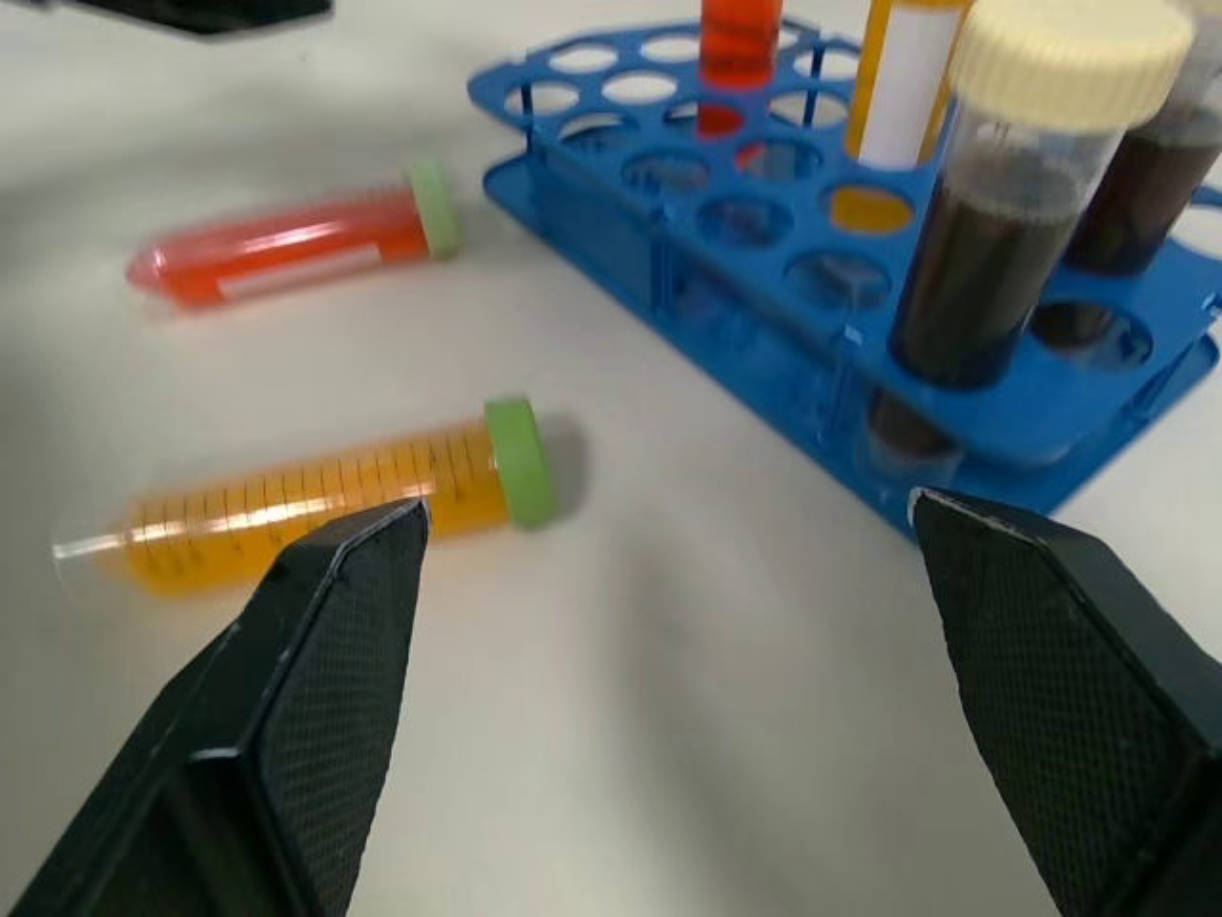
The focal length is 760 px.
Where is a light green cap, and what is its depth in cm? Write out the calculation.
Position in the image: (520, 453)
Opposite edges: (506, 399), (537, 525)
Size in pixels = sqrt((537 - 506)**2 + (525 - 399)**2) = 130 px
Physical size ~ 3.3 cm
Depth = focal length * physical size / size in pixels = 760 * 3.3 / 130 = 19.3 cm
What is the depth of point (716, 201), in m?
0.226
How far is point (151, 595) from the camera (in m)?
0.194
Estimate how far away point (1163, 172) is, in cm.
18.0
